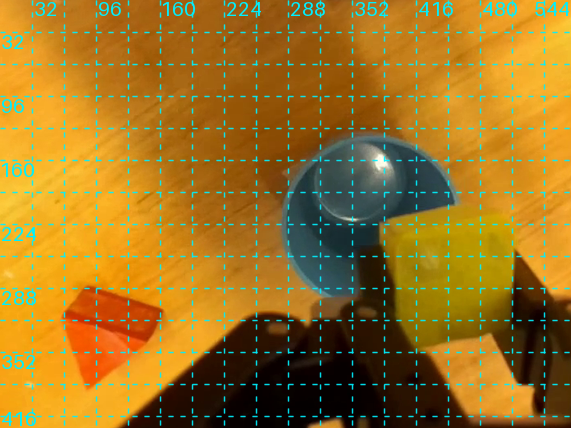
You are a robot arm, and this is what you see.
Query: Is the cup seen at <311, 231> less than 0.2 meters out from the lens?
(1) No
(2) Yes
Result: (1) No
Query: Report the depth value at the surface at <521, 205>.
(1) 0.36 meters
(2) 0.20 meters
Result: (1) 0.36 meters
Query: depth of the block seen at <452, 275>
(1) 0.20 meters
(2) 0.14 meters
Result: (2) 0.14 meters
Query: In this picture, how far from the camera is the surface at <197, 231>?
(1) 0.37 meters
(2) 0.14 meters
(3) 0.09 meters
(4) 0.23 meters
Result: (1) 0.37 meters
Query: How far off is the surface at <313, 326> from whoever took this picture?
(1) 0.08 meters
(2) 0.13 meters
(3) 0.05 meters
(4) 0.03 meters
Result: (2) 0.13 meters
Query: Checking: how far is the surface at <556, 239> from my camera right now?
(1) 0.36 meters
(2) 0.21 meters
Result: (1) 0.36 meters
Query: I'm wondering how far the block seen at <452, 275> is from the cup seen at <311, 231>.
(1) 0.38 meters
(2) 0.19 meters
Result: (2) 0.19 meters
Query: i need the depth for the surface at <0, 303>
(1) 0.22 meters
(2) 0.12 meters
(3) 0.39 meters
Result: (3) 0.39 meters
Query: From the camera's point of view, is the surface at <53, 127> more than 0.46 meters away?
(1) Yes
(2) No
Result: (2) No
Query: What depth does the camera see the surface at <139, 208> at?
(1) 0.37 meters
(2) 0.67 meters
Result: (1) 0.37 meters
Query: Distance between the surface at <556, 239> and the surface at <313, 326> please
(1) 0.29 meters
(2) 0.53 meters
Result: (1) 0.29 meters
